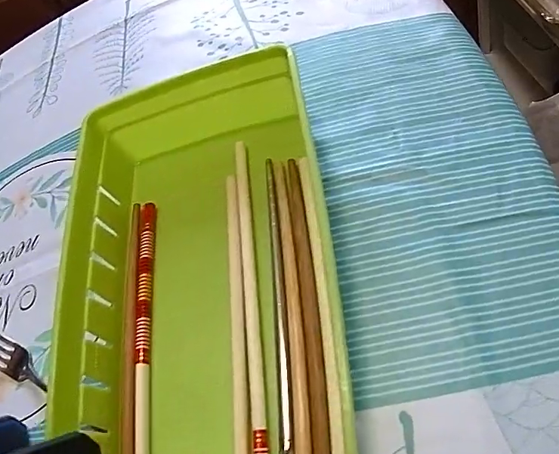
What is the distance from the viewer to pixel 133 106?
0.238 meters

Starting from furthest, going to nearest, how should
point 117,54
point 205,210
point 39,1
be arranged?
point 39,1
point 117,54
point 205,210

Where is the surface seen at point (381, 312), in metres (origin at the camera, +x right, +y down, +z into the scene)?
(0.043, 0.034, 0.187)

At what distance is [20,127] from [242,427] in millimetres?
328

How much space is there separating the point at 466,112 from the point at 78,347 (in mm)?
223

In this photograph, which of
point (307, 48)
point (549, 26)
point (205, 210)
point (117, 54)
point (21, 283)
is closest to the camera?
point (205, 210)

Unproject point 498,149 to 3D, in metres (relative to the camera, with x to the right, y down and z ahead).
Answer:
(0.109, -0.045, 0.213)

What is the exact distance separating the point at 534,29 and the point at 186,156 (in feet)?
2.319

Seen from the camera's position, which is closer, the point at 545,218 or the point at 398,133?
the point at 545,218

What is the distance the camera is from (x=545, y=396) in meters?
0.152

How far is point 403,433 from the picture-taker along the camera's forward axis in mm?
159

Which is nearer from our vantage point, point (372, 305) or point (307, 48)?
point (372, 305)

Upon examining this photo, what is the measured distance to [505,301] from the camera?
17.5 centimetres

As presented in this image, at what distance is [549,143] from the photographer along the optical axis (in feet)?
1.876

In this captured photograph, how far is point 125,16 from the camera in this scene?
1.283 feet

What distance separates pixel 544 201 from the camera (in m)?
0.193

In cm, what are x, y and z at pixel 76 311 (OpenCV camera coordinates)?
(-8.8, 3.4, 18.5)

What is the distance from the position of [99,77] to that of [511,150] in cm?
30.1

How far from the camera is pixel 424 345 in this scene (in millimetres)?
175

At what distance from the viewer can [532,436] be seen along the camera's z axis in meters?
0.145

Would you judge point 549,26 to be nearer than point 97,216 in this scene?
No

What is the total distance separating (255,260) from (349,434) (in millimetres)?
104

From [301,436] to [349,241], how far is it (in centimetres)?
8.9
